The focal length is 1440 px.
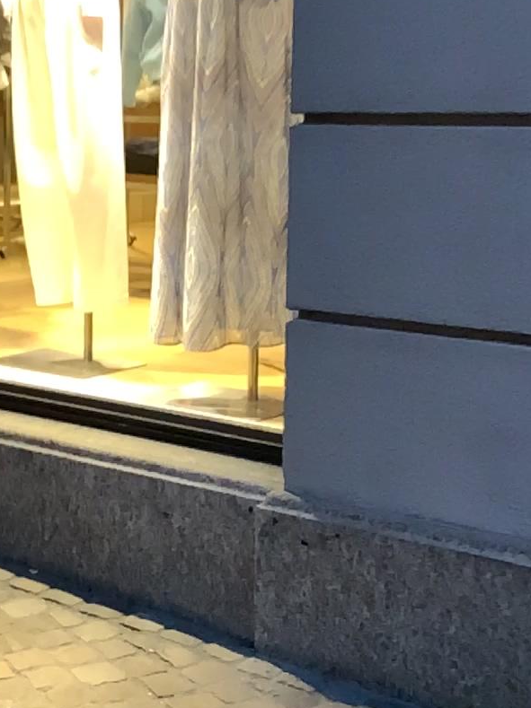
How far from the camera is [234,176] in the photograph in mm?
3530

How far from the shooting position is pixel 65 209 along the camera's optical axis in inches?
157

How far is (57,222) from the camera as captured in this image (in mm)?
4022

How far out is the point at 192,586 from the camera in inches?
127

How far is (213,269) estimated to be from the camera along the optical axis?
358 centimetres

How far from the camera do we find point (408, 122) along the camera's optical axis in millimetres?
2788

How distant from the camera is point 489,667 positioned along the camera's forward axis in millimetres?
2826

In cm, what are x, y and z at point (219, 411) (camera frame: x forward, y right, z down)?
(347, -11, 14)

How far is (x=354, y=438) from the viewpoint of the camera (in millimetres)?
2952

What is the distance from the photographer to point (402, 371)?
288 cm
